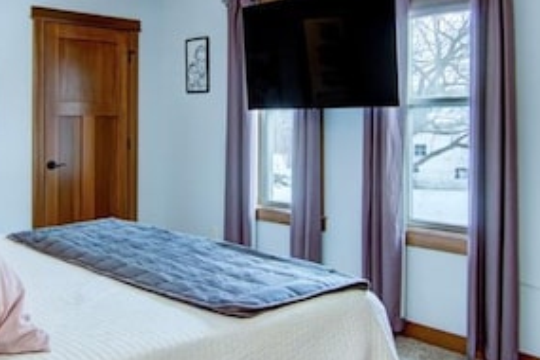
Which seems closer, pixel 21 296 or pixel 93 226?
pixel 21 296

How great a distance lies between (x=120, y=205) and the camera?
5.22m

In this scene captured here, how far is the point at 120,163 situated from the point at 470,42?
10.2ft

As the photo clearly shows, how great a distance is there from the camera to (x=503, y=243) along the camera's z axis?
3.20m

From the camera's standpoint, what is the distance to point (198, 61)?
5.06 m

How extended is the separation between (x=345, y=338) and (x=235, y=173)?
2593 millimetres

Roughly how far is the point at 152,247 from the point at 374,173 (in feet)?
5.02

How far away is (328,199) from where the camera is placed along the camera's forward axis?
13.6 feet

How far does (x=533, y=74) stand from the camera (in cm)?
314

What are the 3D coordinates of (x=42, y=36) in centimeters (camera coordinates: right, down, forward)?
(-179, -113, 460)

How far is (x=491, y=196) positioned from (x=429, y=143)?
1.94ft

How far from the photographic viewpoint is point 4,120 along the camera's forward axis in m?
4.47

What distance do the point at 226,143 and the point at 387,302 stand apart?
1.82 meters

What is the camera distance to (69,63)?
481 cm

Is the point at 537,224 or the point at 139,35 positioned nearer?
the point at 537,224

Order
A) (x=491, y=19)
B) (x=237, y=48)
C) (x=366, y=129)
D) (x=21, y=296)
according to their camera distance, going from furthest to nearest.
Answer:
(x=237, y=48) > (x=366, y=129) > (x=491, y=19) > (x=21, y=296)

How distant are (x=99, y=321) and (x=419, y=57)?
2.54 metres

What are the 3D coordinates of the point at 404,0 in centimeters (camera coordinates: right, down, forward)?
(79, -106, 356)

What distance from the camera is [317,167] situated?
13.4ft

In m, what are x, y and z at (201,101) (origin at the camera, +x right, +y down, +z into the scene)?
(-0.58, -0.67, 5.09)

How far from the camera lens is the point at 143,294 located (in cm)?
219

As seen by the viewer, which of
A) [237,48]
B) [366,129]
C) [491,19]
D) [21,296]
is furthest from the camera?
[237,48]

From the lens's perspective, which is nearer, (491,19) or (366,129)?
(491,19)
